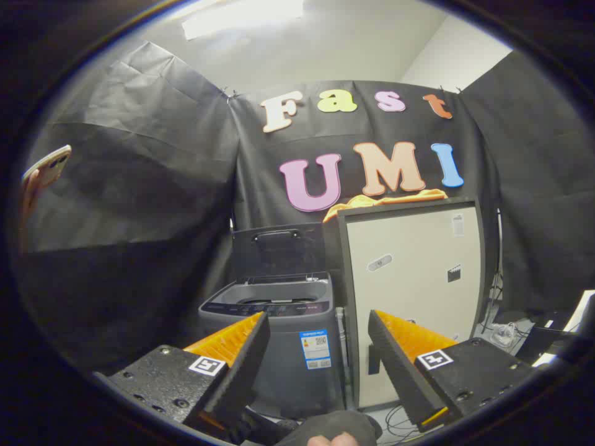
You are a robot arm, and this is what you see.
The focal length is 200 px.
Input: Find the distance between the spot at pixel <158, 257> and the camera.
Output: Approx. 51.8 centimeters
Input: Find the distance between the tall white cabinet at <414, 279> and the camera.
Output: Approx. 37.4 centimeters
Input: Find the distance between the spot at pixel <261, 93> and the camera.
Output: Approx. 103.7 centimeters
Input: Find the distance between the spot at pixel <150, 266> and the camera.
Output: Approx. 48.6 centimeters
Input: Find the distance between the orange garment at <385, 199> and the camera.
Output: Approx. 40.7 centimeters
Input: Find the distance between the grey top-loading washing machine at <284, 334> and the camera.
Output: Approx. 41.4 centimeters
